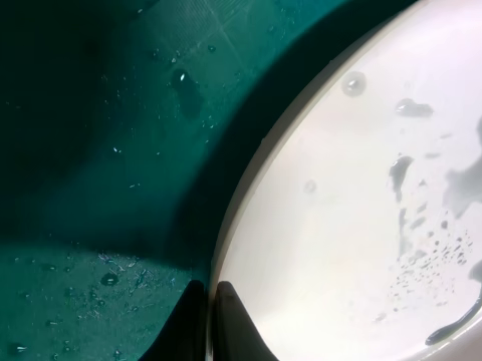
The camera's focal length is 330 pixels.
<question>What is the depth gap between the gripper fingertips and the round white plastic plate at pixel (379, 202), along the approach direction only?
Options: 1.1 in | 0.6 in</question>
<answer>1.1 in</answer>
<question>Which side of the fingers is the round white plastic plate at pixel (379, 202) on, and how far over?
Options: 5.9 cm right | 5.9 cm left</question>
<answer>5.9 cm right</answer>
